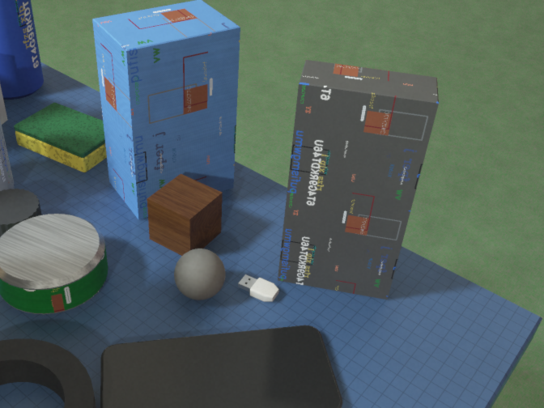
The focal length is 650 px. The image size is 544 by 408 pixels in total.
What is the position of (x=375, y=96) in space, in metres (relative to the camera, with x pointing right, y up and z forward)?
(0.066, 0.069, 0.416)

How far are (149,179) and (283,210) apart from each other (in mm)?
129

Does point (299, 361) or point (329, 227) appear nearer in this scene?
point (299, 361)

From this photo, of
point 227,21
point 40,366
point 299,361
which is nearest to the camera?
point 40,366

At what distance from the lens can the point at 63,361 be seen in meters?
0.424

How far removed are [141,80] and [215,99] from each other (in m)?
0.076

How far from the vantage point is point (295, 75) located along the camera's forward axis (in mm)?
2873

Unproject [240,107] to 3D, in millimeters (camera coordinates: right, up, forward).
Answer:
(-130, 392, 2621)

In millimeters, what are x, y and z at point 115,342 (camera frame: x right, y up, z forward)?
(-114, -101, 470)

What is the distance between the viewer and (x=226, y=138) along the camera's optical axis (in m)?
0.584

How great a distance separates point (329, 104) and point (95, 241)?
8.38 inches

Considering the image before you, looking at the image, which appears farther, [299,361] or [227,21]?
[227,21]

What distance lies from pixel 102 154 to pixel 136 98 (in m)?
0.152

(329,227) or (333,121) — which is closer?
(333,121)

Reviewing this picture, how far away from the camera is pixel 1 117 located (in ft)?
2.233

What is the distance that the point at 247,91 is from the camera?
2732 mm

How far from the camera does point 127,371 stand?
0.440 meters

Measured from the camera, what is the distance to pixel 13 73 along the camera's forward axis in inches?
27.72

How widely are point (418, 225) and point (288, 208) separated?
168.6 cm

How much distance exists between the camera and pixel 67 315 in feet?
1.594

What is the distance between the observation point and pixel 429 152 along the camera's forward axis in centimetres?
245.2

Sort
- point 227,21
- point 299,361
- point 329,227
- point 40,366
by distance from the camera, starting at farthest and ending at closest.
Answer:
point 227,21 > point 329,227 > point 299,361 > point 40,366

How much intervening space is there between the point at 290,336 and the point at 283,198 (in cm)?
17.6
